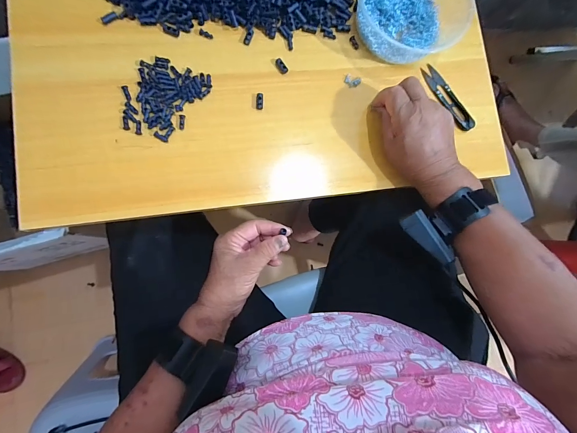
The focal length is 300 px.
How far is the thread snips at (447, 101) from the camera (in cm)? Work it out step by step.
Edges: (422, 68), (468, 130)
Actual span ≈ 10.7 cm
Span in the image = √((468 - 422)² + (130 - 68)²) = 77 px
Depth = focal length × actual span / span in the image = 300 × 10.7 / 77 = 41.7 cm
